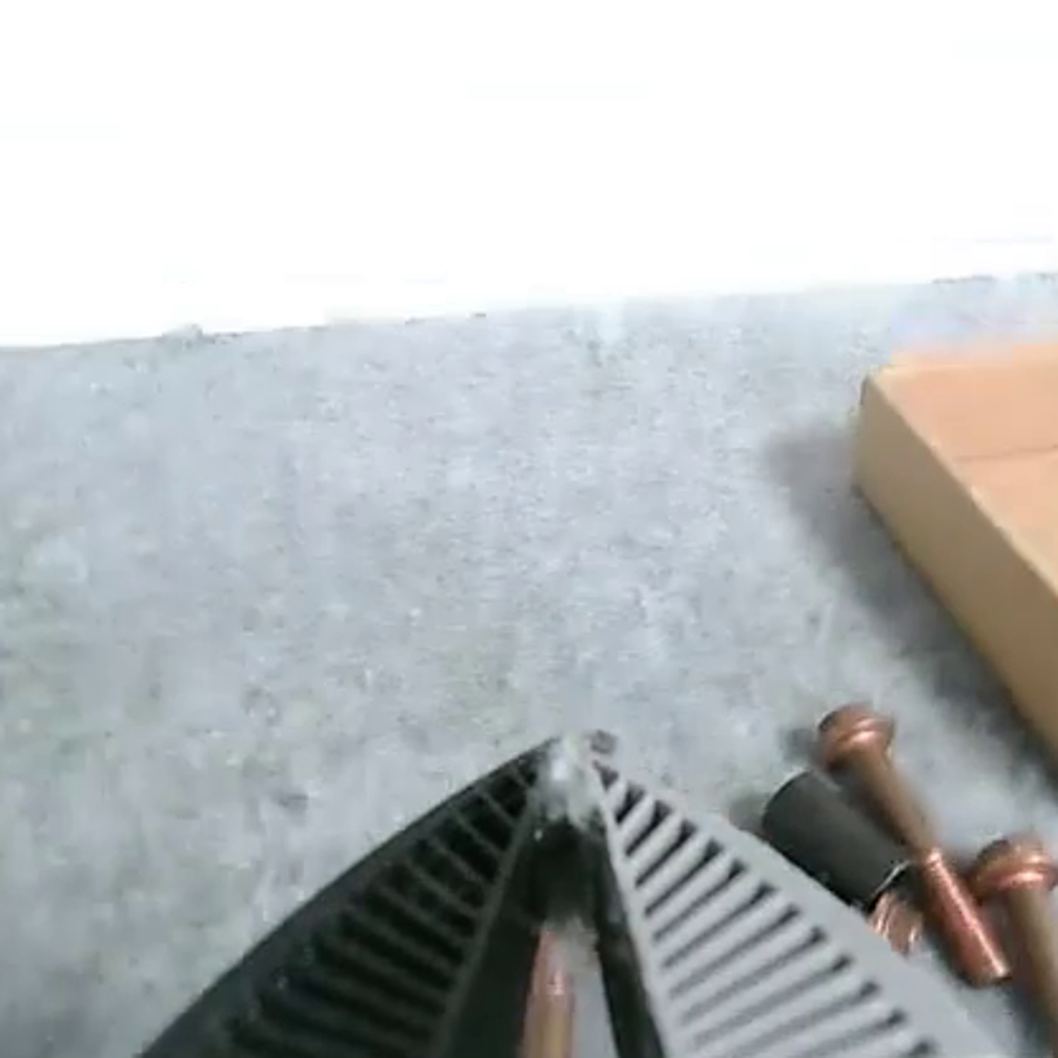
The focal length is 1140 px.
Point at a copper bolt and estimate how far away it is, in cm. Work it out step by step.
Location: (856, 735)
Opposite edges: (842, 709), (973, 983)
Apparent size = sqrt((973 - 842)**2 + (983 - 709)**2) = 304 px
Actual size ~ 6.8 cm
Depth = focal length * actual size / apparent size = 1140 * 6.8 / 304 = 25.5 cm
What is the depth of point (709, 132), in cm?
43.1
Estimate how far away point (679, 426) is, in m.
0.395
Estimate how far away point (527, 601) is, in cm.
32.3
